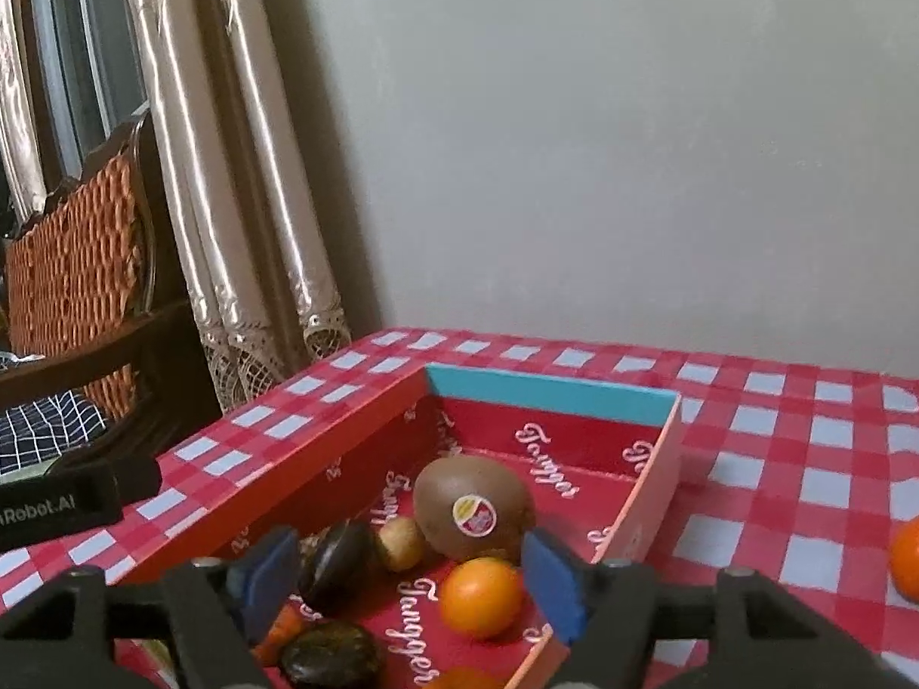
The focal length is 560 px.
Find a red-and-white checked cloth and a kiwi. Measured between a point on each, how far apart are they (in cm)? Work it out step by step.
Red-and-white checked cloth: at (805, 463), depth ≈ 26.9 cm
Kiwi: at (473, 507), depth ≈ 24.0 cm
Gap in the image plane ≈ 20.4 cm
Depth gap = 26.9 - 24.0 = 2.9 cm
Straight-line distance = sqrt(gap in the image plane^2 + depth gap^2) = sqrt(20.4^2 + 2.9^2) = 20.6 cm
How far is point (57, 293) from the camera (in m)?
1.168
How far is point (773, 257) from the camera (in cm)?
39.3
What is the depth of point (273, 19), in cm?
62.3
